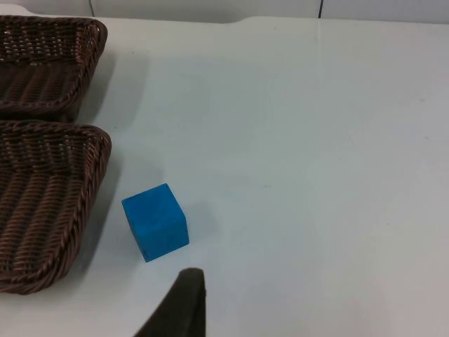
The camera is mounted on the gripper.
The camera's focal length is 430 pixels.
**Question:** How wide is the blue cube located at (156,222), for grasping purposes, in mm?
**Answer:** 51

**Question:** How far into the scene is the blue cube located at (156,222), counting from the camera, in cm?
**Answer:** 40.7

